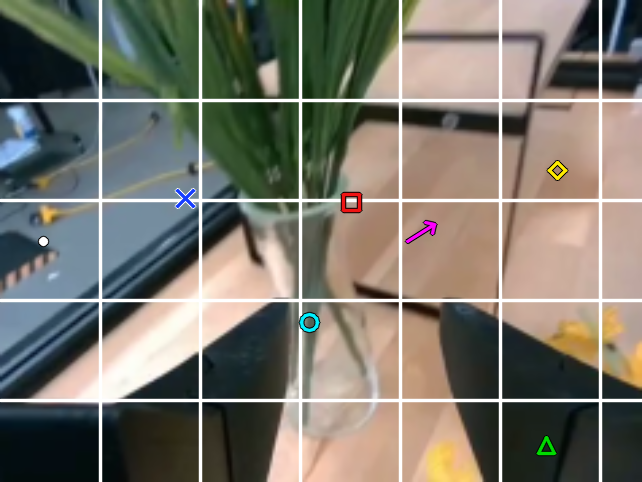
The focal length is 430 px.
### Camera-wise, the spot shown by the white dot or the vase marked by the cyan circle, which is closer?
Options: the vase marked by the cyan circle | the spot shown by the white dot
the vase marked by the cyan circle

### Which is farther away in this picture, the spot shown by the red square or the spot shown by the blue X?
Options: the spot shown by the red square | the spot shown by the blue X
the spot shown by the blue X

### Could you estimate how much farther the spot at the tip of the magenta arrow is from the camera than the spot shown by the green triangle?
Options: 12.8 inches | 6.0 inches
12.8 inches

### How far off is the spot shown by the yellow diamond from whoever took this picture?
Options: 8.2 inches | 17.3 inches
17.3 inches

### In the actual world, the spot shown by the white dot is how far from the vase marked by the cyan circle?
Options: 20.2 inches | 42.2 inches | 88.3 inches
88.3 inches

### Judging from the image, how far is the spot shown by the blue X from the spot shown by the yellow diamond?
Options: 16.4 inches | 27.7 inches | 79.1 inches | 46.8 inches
79.1 inches

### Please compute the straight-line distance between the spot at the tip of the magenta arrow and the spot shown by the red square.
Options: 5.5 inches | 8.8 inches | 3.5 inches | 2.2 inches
3.5 inches

